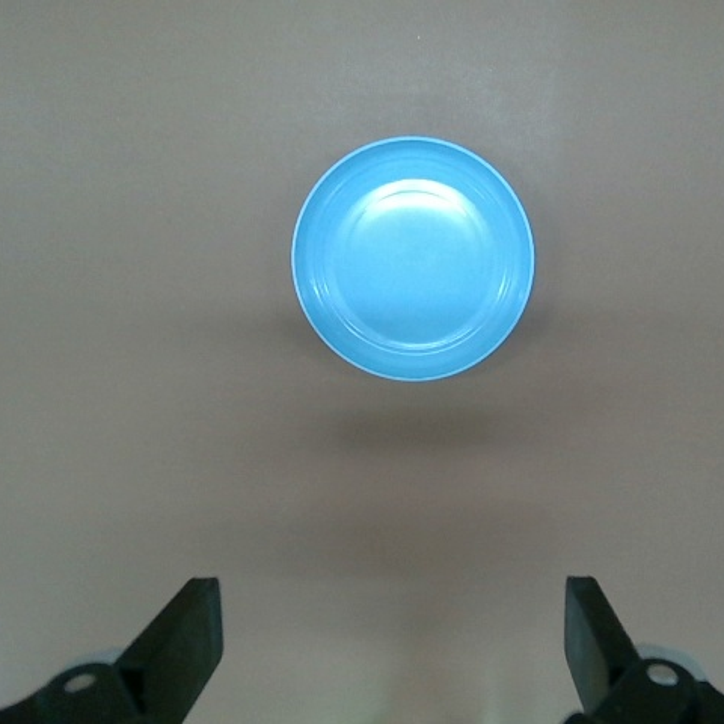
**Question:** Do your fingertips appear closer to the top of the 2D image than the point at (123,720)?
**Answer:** Yes.

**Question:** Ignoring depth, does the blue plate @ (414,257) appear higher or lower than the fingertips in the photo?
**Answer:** The blue plate @ (414,257) is higher in the photo.

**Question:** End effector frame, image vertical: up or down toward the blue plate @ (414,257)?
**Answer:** In this camera frame, the fingers aim at the blue plate @ (414,257) once they move up.

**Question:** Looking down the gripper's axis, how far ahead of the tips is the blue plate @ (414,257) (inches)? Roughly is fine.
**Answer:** The forward offset of the blue plate @ (414,257) from the gripper's fingertips along the tool axis is 13 inches.

